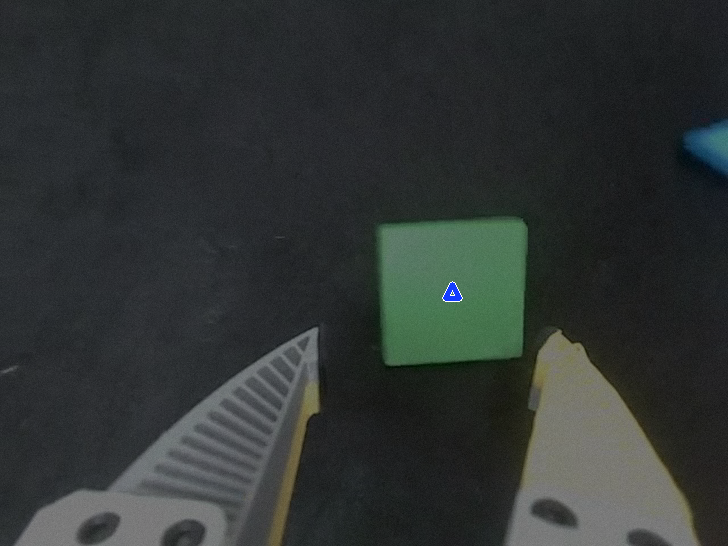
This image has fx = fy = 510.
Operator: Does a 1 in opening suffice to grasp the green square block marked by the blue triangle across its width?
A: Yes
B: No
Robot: B
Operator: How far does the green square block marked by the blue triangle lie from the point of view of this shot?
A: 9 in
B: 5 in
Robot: B
